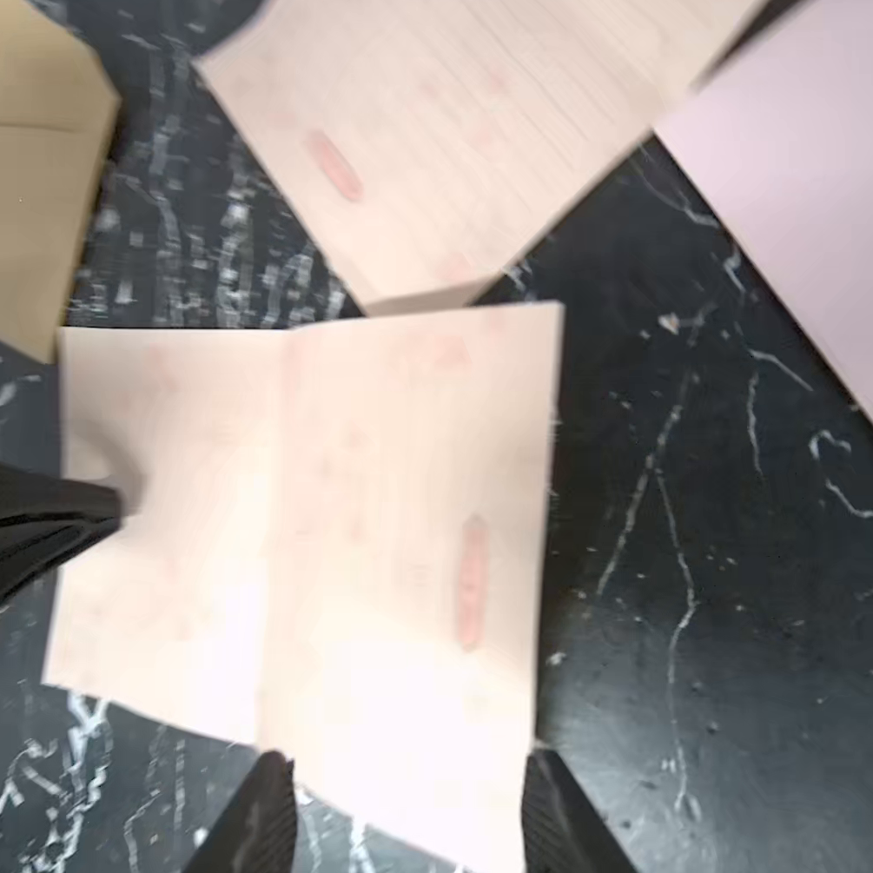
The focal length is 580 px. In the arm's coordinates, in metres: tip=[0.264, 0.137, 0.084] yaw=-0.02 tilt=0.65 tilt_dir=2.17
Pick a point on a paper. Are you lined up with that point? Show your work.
Paper: pixel (460, 61)
Where the gripper would land if it went straight down: (530, 642)
Offset right in the picture ≈ -0.022 m
Offset up in the picture ≈ 0.175 m
Picture right, in the arm's axes = (cos(yaw), sin(yaw)) = (cos(-0.02), sin(-0.02)) = (1.000, -0.020)
Picture up, in the arm's axes = (-sin(yaw), cos(yaw)) = (0.020, 1.000)
Move = offset right * picture right + offset up * picture up = -0.022 * (1.000, -0.020) + 0.175 * (0.020, 1.000) = (-0.018, 0.175) m
Goal = tip + move = (0.264, 0.137) + (-0.018, 0.175) = (0.246, 0.312) m
Distance to move = sqrt((-0.018)^2 + 0.175^2) = 0.176 m
Lined up (within 0.02 m)? 0.176 >= 0.02, so no
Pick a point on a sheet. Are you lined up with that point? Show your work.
Sheet: pixel (304, 607)
Where the gripper would land if it went straight down: (530, 642)
Offset right in the picture ≈ -0.080 m
Offset up in the picture ≈ 0.002 m
Picture right, in the arm's axes = (cos(yaw), sin(yaw)) = (cos(-0.02), sin(-0.02)) = (1.000, -0.020)
Picture up, in the arm's axes = (-sin(yaw), cos(yaw)) = (0.020, 1.000)
Move = offset right * picture right + offset up * picture up = -0.080 * (1.000, -0.020) + 0.002 * (0.020, 1.000) = (-0.080, 0.004) m
Goal = tip + move = (0.264, 0.137) + (-0.080, 0.004) = (0.184, 0.141) m
Distance to move = sqrt((-0.080)^2 + 0.004^2) = 0.080 m
Lined up (within 0.02 m)? 0.080 >= 0.02, so no
